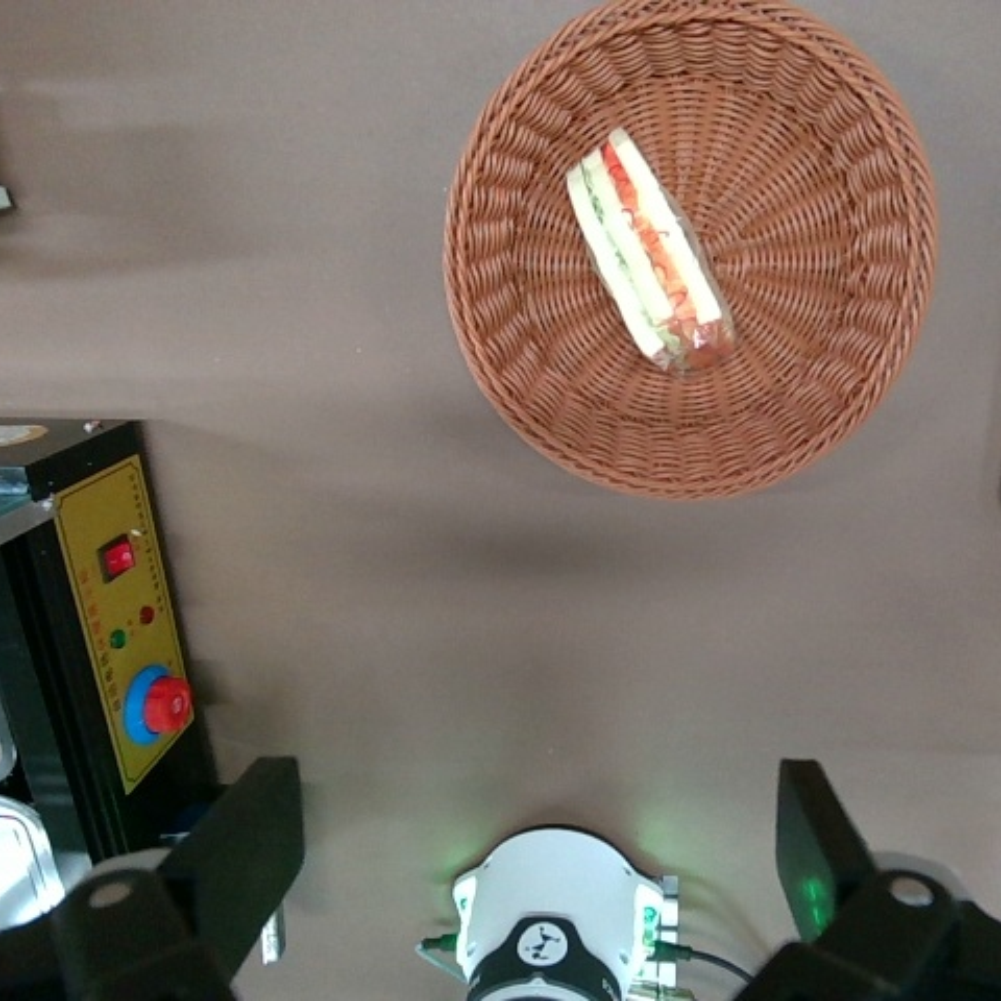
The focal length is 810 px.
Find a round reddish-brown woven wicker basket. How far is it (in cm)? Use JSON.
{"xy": [783, 144], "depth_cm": 49.1}
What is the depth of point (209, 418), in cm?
59.0
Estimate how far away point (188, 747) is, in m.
0.659
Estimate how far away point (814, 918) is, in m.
0.119
